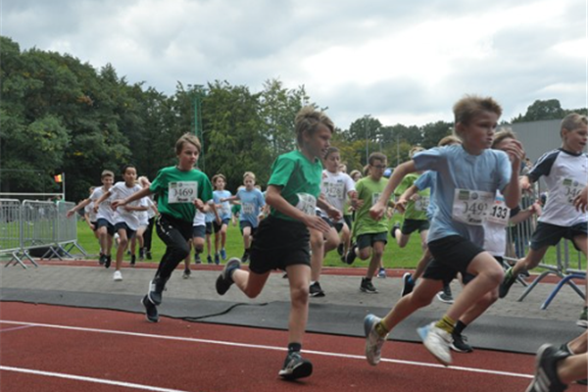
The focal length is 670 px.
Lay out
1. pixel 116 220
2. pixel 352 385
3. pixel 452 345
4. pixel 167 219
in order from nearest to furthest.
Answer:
pixel 352 385
pixel 452 345
pixel 167 219
pixel 116 220

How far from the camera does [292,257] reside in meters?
4.88

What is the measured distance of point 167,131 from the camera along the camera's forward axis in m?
71.0

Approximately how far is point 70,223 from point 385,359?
44.7ft

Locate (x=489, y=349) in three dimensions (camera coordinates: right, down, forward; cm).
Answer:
(162, 127, 557)

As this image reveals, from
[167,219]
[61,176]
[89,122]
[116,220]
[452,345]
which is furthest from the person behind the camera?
[89,122]

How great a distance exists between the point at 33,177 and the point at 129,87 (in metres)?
19.8

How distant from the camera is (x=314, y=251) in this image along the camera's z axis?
8.35 m

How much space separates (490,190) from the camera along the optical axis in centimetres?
462

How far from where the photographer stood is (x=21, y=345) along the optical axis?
608 centimetres

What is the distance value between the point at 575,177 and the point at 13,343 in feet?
18.4

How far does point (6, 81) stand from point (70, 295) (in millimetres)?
49312

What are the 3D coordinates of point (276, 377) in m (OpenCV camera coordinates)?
(-0.12, 1.28, 4.72)

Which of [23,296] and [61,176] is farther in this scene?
[61,176]

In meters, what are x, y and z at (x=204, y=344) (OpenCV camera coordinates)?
(-0.79, 1.31, 5.93)

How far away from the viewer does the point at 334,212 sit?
17.5ft

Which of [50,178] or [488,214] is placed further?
[50,178]

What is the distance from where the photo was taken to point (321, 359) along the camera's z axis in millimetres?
5340

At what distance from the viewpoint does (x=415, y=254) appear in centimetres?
1538

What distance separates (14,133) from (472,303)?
53.4 m

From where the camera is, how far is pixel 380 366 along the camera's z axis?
16.6 ft

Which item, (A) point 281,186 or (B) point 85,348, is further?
(B) point 85,348

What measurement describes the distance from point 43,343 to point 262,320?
7.01ft
